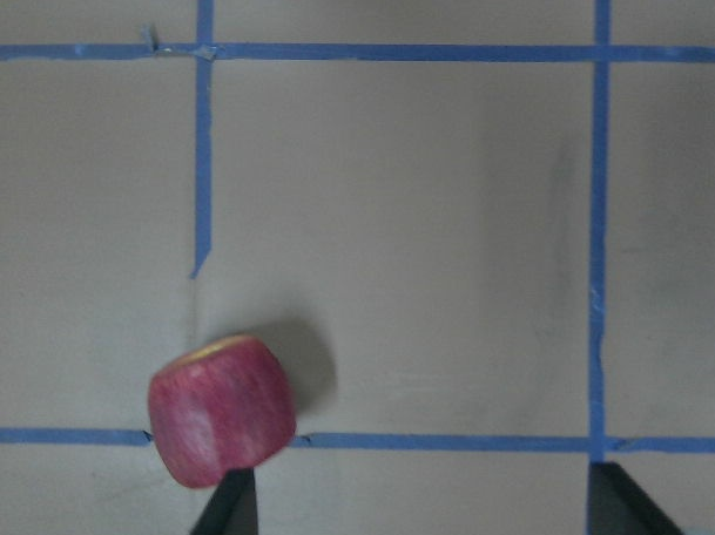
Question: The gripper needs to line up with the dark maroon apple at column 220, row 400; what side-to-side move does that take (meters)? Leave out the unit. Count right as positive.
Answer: -0.09

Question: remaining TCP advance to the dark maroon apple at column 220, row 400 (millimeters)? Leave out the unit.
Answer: 117

